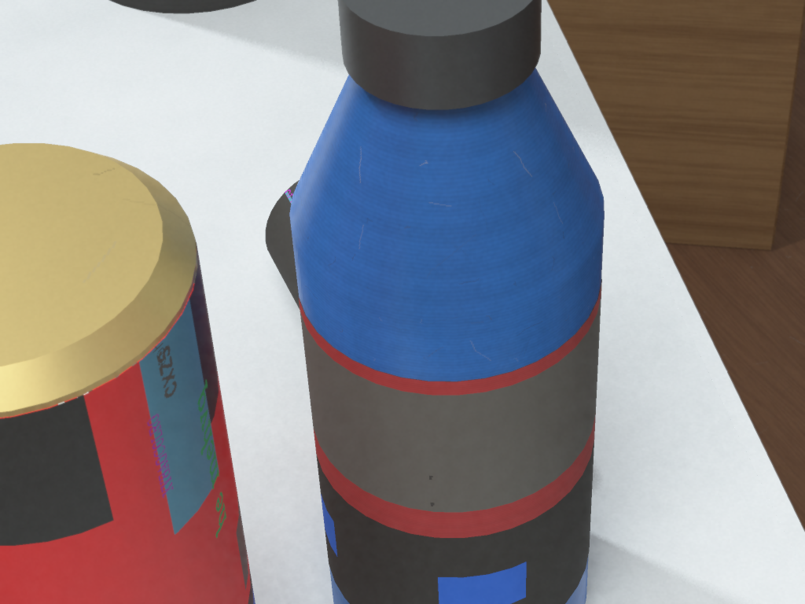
Next: the bottle near (x=450, y=311) or the surface at (x=280, y=542), which is closer to the camera? Reply in plain English.
I'd say the bottle near (x=450, y=311).
From this vantage point, how far off is the surface at (x=196, y=577)? Reply in plain English.
I'd estimate 26.8 cm.
Please identify which of the surface at (x=26, y=199) and the surface at (x=413, y=544) is nearest the camera. Reply in plain English.
The surface at (x=26, y=199), I think.
how far is it the bottle near (x=450, y=311) to the surface at (x=236, y=244)
Reply in plain English.
Around 17.3 cm.
Estimate depth: the surface at (x=567, y=550). Reply in plain English.
Estimated at 33.1 cm.
Could you estimate how far the surface at (x=226, y=134) is from the camera? Reply in plain English.
About 47.3 cm.
